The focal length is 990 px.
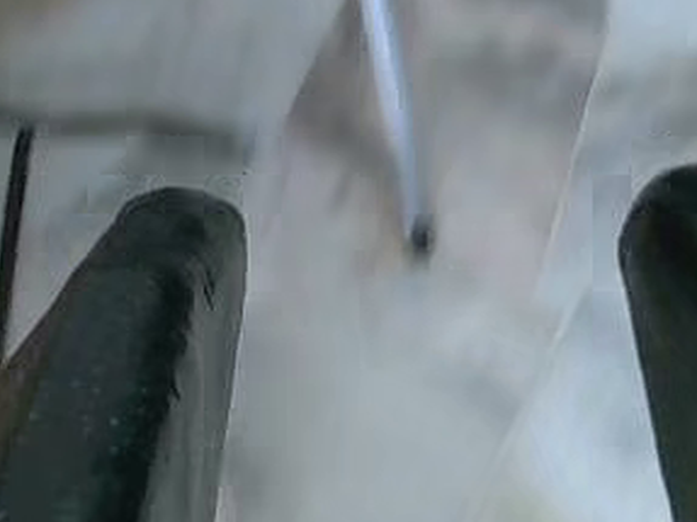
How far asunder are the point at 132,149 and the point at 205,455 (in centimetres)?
105.8

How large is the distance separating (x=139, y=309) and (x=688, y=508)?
0.052 metres

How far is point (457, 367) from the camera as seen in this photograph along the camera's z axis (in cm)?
91.5

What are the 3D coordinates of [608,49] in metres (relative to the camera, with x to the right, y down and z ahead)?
(0.282, -0.230, 1.057)

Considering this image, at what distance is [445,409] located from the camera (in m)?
0.899

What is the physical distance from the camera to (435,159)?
3.376 ft

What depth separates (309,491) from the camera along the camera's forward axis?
2.908 ft

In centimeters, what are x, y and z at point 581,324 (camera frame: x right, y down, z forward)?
(21.3, 5.7, 91.3)

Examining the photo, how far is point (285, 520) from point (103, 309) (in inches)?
32.86

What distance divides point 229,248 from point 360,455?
2.666 ft

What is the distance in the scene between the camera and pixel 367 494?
2.873ft

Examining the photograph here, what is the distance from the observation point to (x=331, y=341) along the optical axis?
950 mm

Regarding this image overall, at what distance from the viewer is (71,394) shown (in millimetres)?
65

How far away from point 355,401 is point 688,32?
537mm

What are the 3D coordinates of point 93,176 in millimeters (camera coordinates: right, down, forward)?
(-282, -95, 1098)

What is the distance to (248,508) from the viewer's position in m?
0.889

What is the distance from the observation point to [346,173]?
1039mm

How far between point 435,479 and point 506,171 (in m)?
0.321
